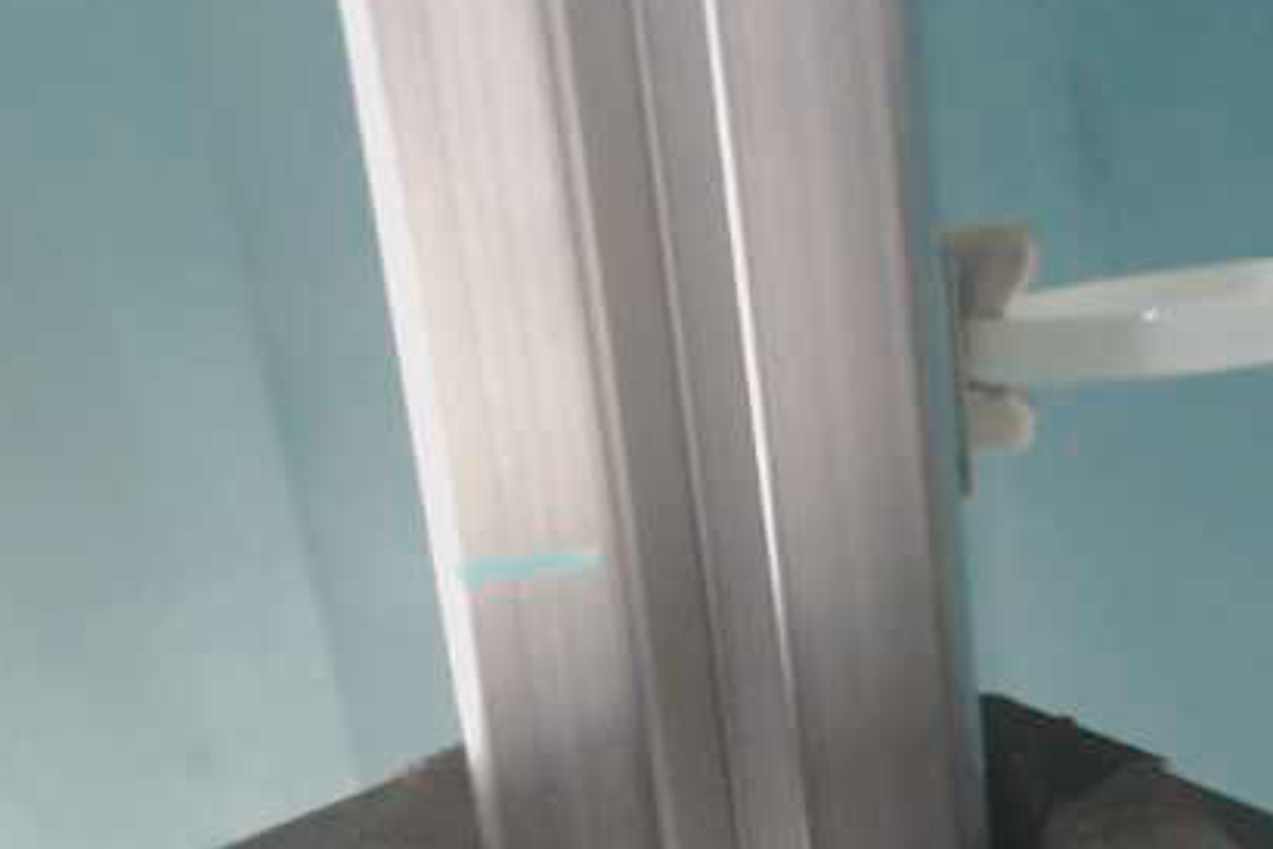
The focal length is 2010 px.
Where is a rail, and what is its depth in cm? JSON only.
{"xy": [692, 481], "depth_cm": 12.0}
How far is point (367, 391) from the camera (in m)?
0.50
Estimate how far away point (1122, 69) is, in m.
0.46
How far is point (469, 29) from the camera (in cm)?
11.1
